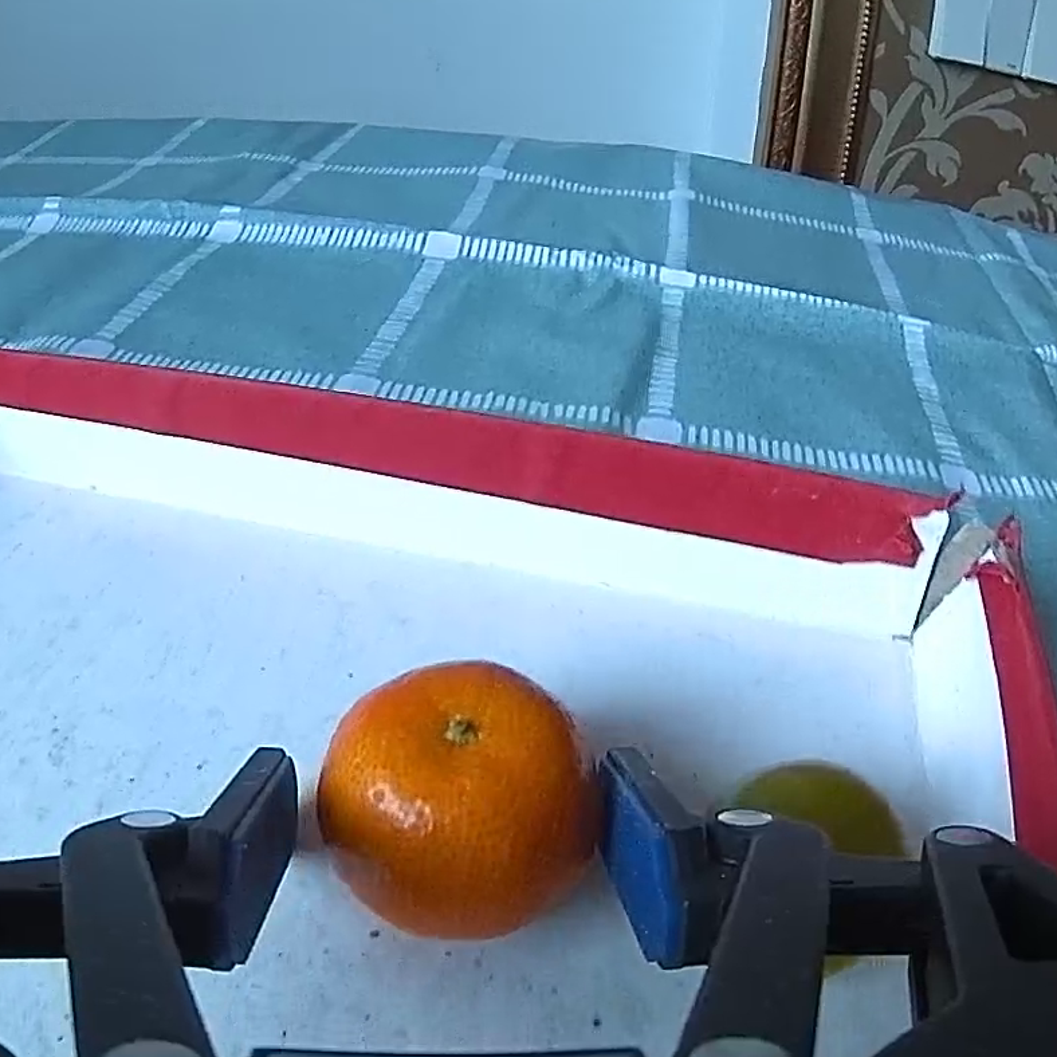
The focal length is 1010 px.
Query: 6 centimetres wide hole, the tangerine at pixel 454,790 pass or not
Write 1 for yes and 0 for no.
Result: 1
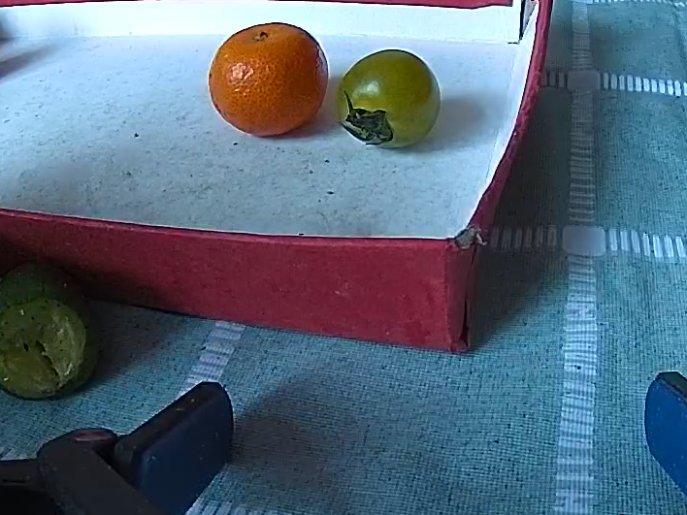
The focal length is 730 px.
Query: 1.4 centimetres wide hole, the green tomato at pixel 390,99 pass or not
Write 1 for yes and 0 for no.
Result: 0
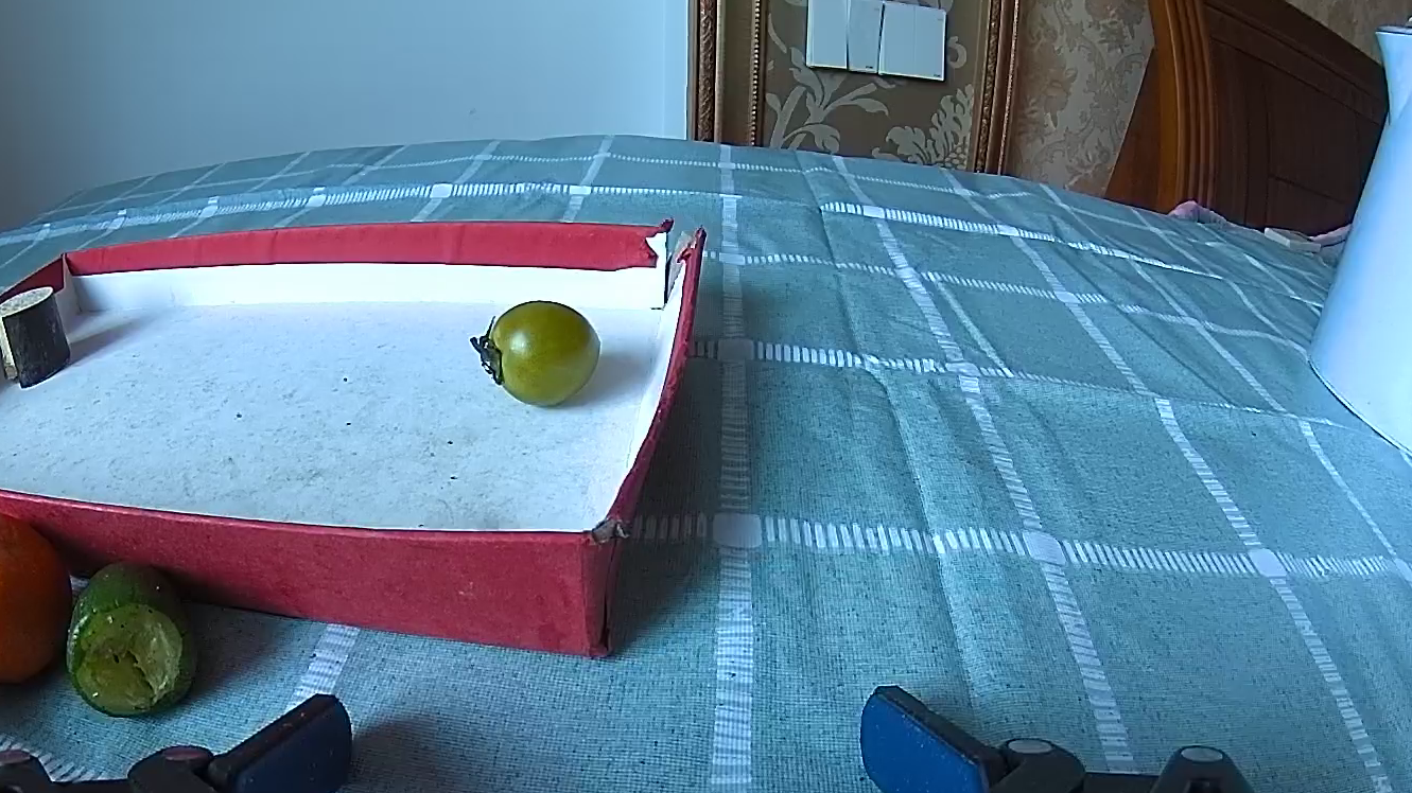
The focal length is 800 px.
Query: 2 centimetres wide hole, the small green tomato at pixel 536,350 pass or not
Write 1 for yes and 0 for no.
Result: 0
